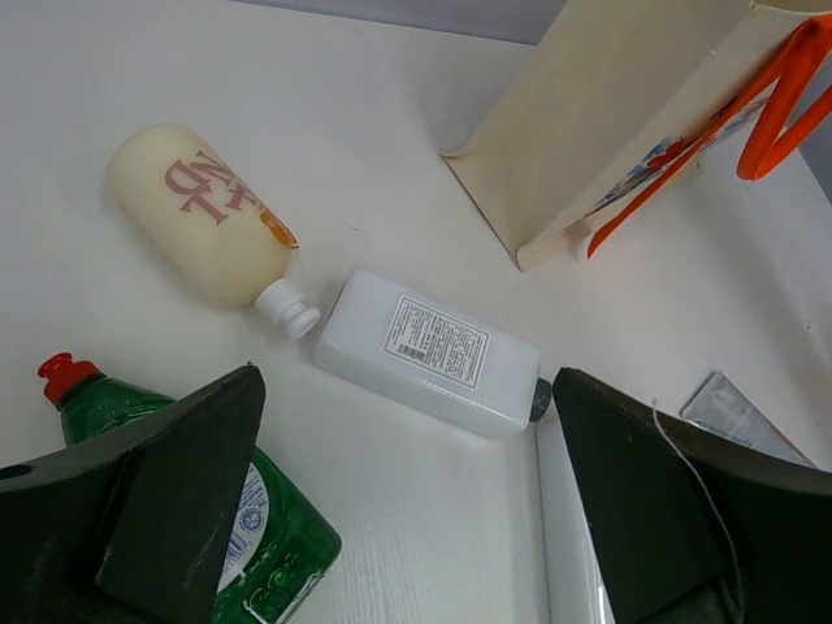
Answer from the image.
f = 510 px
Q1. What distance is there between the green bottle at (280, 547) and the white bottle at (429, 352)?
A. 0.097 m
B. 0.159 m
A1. B.

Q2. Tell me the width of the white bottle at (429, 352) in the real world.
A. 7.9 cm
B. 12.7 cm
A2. A.

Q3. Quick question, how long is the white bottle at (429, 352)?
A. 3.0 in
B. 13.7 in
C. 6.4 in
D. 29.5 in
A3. C.

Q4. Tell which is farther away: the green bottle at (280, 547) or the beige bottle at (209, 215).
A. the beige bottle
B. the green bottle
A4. A.

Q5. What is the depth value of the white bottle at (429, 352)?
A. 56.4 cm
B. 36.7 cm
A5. B.

